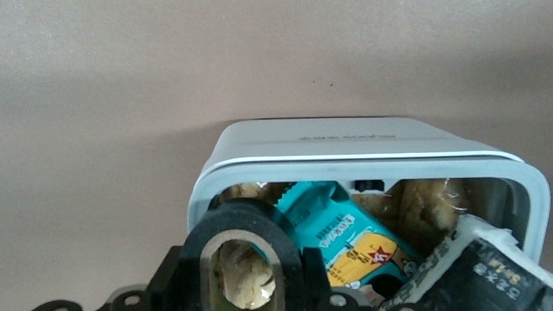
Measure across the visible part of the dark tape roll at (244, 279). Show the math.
Real span ≈ 4.3 cm
Edges: (183, 283), (302, 276)
Apparent span = √((302 - 183)² + (283 - 276)²) = 119 px
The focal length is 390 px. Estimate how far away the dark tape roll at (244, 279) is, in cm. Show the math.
Distance = focal length · real span / apparent span = 390 · 4.3 / 119 = 14.1 cm
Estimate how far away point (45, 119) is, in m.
0.27
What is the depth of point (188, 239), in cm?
14.0
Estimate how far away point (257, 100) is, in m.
0.27
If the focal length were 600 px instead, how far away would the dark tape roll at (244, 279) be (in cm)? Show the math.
Distance = focal length · real span / apparent span = 600 · 4.3 / 119 = 21.7 cm
